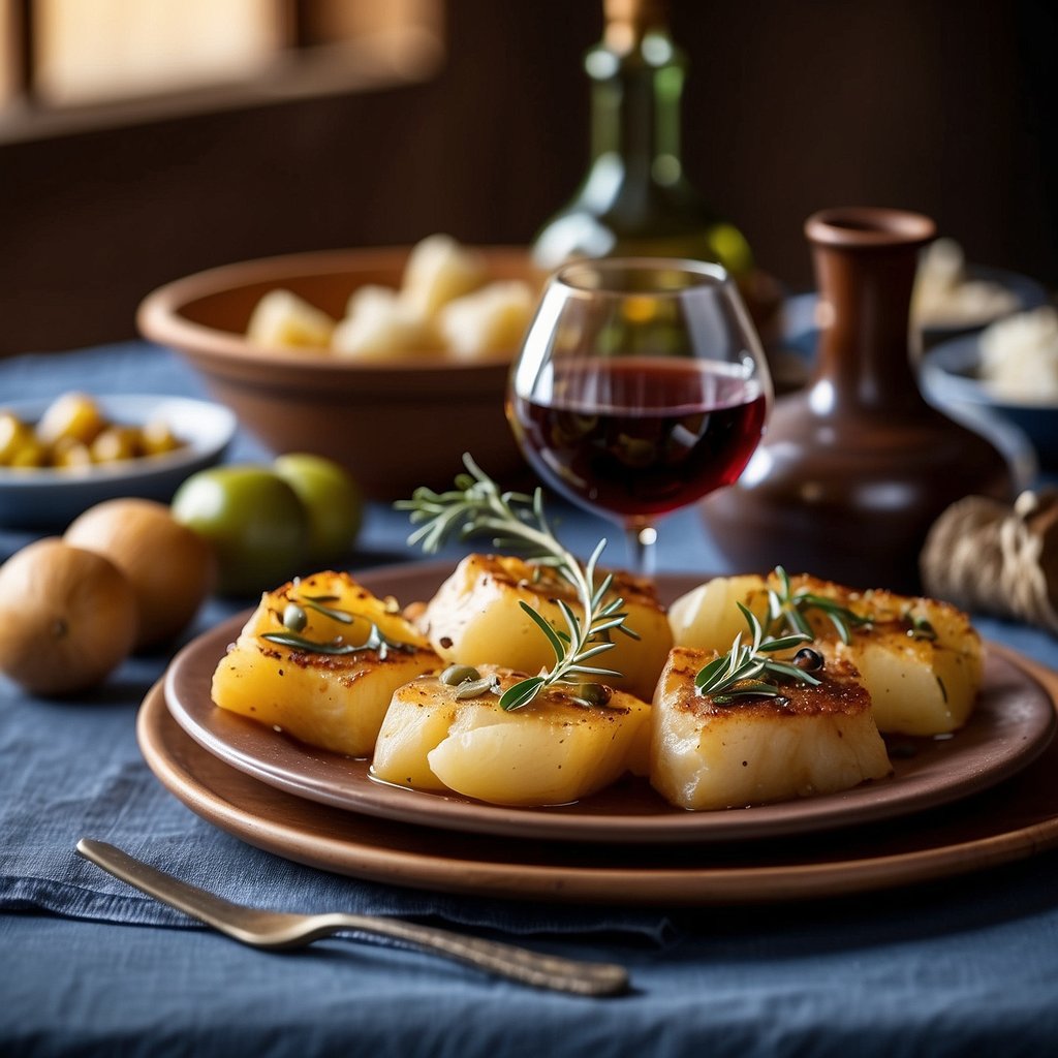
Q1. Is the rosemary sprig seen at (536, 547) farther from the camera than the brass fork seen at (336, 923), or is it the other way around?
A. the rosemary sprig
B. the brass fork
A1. A

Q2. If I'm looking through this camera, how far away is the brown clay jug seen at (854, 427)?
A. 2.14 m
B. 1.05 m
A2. B

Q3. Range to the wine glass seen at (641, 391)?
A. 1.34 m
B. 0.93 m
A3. B

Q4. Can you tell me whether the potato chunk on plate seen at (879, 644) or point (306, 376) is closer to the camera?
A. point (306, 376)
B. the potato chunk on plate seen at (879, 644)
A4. B

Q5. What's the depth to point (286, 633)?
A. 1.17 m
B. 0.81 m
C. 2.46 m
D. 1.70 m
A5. B

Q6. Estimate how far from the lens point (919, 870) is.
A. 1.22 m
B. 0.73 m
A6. B

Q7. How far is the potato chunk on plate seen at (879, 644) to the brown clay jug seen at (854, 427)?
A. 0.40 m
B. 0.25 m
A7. B

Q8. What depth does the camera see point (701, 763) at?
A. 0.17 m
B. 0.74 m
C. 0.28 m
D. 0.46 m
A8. B

